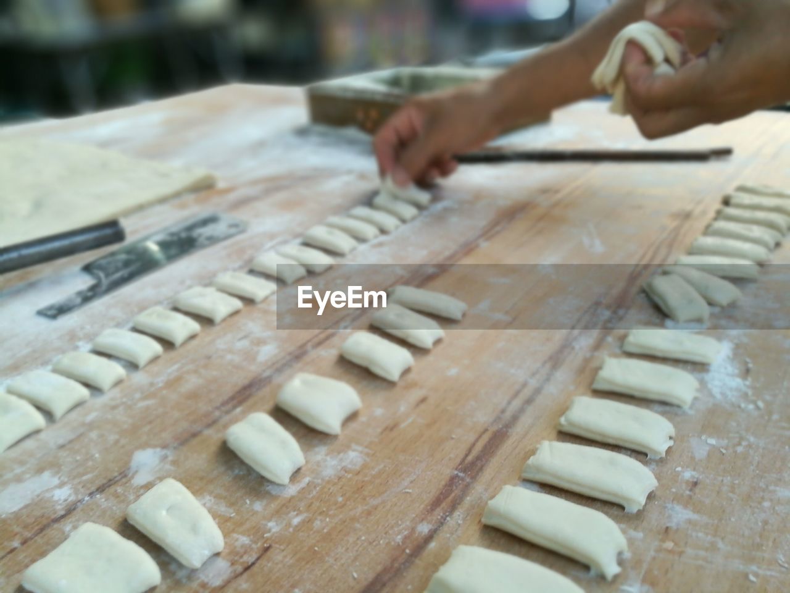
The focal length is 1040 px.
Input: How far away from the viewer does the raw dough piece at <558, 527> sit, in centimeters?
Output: It's 62.8 cm away.
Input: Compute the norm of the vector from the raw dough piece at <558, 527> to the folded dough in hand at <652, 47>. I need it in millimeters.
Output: Straight line: 408 mm.
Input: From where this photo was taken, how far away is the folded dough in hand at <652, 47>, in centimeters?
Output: 83.2 cm.
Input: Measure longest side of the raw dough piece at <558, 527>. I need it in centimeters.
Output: It's 8.8 cm long.
